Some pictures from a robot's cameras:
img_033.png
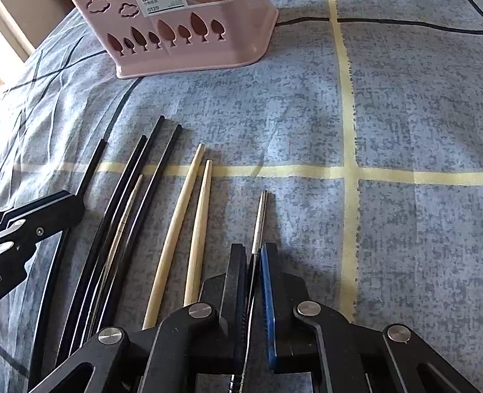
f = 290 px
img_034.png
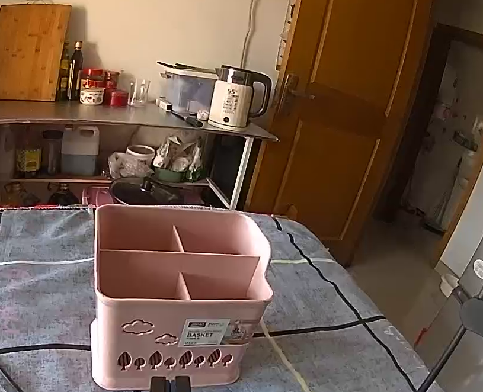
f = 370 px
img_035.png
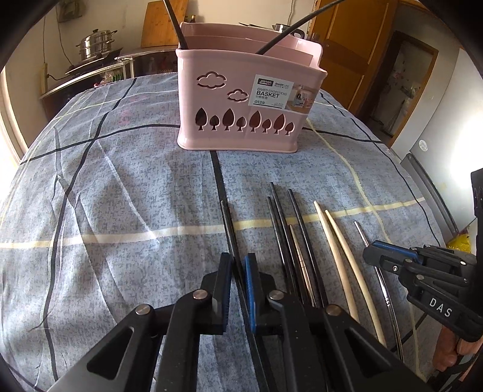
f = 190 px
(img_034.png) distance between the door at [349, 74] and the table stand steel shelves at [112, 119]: 105 centimeters
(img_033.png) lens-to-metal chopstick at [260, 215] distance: 14 centimeters
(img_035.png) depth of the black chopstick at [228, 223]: 14 centimeters
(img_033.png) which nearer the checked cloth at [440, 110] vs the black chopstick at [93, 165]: the checked cloth
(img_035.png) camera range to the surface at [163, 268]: 12 centimeters
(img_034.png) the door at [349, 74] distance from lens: 158 centimeters
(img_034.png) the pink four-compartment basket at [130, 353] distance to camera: 28 centimeters
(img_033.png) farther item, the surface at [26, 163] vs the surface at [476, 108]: the surface at [26, 163]
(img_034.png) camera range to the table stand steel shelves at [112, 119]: 120 centimeters
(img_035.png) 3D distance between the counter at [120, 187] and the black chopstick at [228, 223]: 11 centimeters
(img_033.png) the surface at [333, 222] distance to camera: 13 centimeters
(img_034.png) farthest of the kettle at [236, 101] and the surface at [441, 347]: the kettle at [236, 101]
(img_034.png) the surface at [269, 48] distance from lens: 177 centimeters
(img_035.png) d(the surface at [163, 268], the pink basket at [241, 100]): 16 centimeters
